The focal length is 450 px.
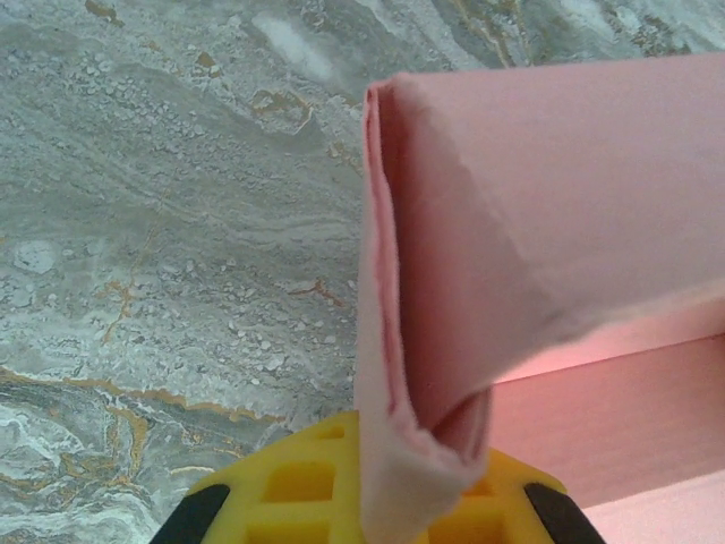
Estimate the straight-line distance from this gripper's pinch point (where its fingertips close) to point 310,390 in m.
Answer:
0.078

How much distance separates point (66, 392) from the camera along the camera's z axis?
0.138 m

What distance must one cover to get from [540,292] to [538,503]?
0.091 ft

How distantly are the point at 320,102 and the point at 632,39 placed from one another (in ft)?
0.606

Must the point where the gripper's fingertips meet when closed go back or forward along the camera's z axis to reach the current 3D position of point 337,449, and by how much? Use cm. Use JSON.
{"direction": "back", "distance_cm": 2.0}

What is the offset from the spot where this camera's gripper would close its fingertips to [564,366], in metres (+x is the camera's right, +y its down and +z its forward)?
(0.060, -0.006, 0.045)

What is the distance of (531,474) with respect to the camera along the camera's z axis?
0.066 m

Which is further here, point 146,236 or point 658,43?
point 658,43

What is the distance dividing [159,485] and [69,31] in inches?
5.93

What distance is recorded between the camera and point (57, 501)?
5.37 inches

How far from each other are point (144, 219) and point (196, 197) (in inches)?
0.72

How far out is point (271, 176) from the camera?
0.164m

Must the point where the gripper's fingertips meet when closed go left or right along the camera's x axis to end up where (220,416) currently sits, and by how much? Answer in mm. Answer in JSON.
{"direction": "left", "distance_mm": 53}

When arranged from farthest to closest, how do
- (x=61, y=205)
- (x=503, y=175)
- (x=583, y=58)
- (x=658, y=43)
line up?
(x=658, y=43) > (x=583, y=58) > (x=61, y=205) > (x=503, y=175)

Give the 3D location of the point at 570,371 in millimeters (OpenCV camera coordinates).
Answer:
(64, 31, 139)

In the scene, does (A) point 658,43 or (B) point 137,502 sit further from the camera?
(A) point 658,43

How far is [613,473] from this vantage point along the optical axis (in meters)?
0.124

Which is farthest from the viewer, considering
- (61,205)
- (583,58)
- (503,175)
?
(583,58)

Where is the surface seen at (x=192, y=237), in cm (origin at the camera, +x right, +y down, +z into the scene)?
(-6.1, -1.2, 15.3)

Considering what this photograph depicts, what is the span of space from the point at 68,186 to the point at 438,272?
5.15 inches

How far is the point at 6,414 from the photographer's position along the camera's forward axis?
5.21 inches

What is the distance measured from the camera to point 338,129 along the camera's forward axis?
6.84 inches

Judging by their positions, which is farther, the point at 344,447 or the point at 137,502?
the point at 137,502

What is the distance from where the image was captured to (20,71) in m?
0.136

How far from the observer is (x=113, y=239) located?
14.4 cm

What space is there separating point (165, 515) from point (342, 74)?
172 millimetres

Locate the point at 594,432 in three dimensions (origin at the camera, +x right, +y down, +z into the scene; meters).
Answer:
(0.066, 0.047, 0.129)
